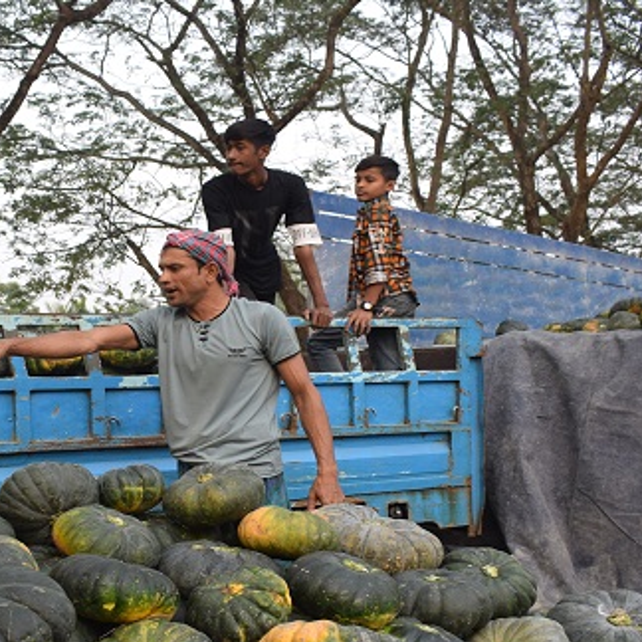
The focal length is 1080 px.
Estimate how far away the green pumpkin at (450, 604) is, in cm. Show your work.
Edge pixels: (394, 577), (492, 617)
Real size ~ 35.2 cm
Size in the image = sqrt((492 - 394)**2 + (617 - 577)**2) = 106 px
Distance = focal length * real size / size in the image = 1080 * 35.2 / 106 = 358.6 cm
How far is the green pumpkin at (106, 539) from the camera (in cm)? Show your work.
Edge pixels: (50, 530), (162, 545)
Real size ~ 38.0 cm
Size in the image = sqrt((162 - 50)**2 + (545 - 530)**2) = 113 px
Distance = focal length * real size / size in the image = 1080 * 38.0 / 113 = 363.2 cm
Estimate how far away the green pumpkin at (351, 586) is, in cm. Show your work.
Edge pixels: (285, 577), (402, 597)
Real size ~ 36.7 cm
Size in the image = sqrt((402 - 285)**2 + (597 - 577)**2) = 119 px
Distance = focal length * real size / size in the image = 1080 * 36.7 / 119 = 333.1 cm
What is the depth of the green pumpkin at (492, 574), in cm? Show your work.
Edge pixels: (457, 547), (526, 615)
Real size ~ 34.9 cm
Size in the image = sqrt((526 - 457)**2 + (615 - 547)**2) = 97 px
Distance = focal length * real size / size in the image = 1080 * 34.9 / 97 = 388.6 cm
